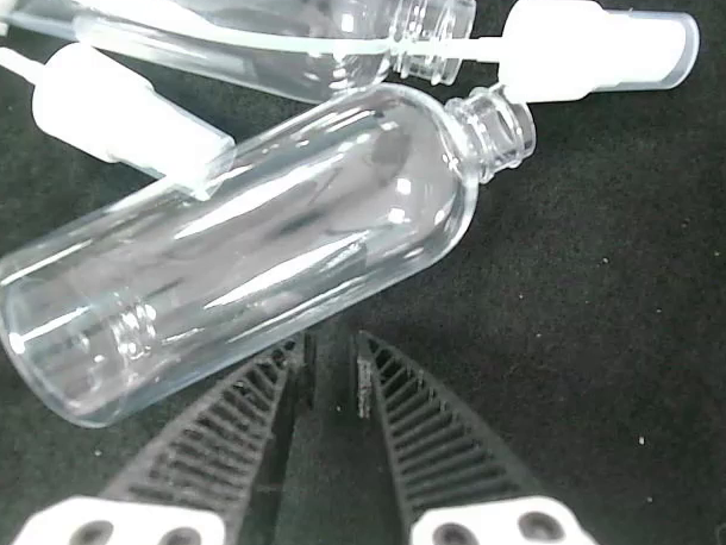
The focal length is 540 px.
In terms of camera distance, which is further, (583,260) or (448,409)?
(583,260)

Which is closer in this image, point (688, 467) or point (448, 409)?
point (448, 409)

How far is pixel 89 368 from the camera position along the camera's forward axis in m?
0.124

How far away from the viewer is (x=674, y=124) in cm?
14.4

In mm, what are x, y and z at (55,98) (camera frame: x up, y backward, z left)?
(39, -122, 69)

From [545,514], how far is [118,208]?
116 millimetres

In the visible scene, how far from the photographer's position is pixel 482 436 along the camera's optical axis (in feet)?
0.345

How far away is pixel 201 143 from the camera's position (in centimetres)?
12.6

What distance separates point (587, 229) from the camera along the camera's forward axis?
142 millimetres

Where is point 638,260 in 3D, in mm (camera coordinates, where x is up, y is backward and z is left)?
(3, -141, -72)

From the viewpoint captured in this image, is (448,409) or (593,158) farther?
(593,158)

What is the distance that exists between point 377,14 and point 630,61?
58 millimetres

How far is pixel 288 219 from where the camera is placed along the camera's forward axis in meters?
0.123

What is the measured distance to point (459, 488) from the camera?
3.67 inches

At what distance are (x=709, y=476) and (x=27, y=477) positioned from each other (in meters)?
0.173

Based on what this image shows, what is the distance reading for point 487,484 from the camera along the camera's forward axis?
0.094m

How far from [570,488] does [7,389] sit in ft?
0.478

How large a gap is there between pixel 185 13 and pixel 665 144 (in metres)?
0.127

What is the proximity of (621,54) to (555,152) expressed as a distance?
0.028 meters

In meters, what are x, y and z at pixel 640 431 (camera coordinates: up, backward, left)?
(-0.040, -0.139, -0.071)

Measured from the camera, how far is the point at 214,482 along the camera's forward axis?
93 millimetres
